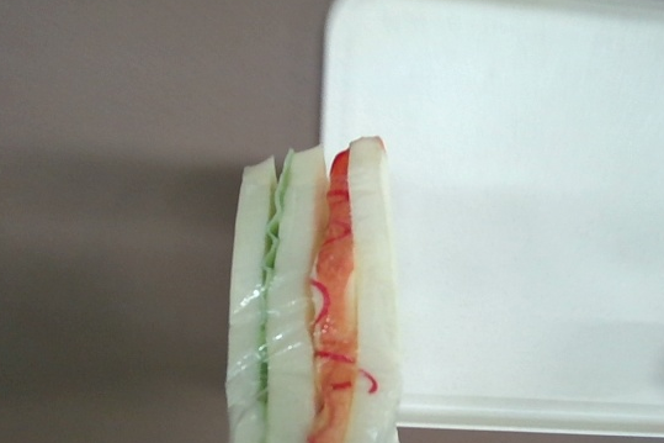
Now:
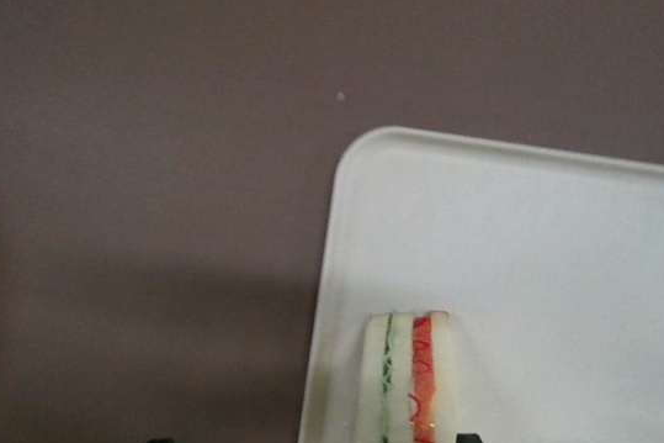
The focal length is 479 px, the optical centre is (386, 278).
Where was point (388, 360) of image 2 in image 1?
moved
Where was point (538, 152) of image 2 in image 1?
out of view
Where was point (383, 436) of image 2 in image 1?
moved
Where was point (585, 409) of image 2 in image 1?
[585, 263]
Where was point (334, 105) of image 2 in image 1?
out of view
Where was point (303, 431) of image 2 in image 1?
hidden
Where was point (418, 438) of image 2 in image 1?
moved
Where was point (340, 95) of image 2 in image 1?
out of view
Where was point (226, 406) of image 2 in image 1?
hidden
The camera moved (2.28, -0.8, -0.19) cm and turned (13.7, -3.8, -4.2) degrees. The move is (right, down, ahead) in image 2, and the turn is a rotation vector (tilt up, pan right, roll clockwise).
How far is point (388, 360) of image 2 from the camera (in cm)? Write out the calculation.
In image 1: it moved, so can't triangulate
Estimated depth ≈ 22.3 cm
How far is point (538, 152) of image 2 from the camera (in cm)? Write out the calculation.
In image 1: out of view, so can't triangulate
Estimated depth ≈ 28.2 cm
